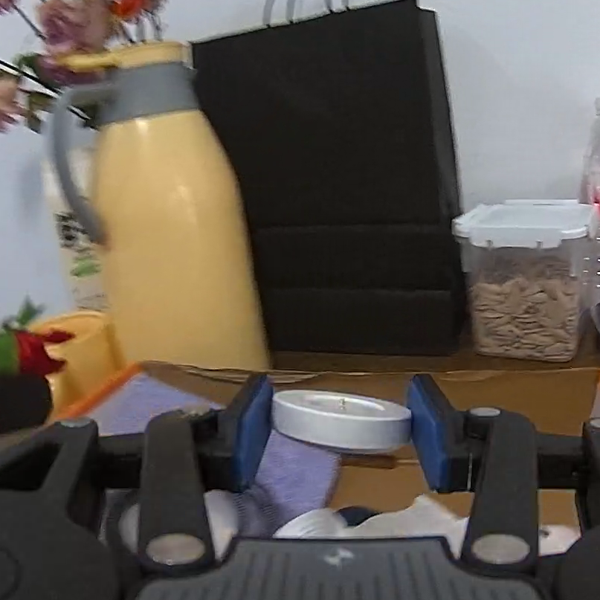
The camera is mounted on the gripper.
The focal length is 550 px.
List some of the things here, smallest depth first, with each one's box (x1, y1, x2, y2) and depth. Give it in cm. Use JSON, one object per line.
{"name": "purple cloth", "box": [89, 375, 340, 537], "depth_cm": 32.5}
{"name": "yellow thermos jug", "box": [50, 42, 269, 370], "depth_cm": 42.6}
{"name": "clear plastic food container", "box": [454, 200, 592, 362], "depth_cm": 45.1}
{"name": "yellow cup", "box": [30, 311, 123, 409], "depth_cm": 45.5}

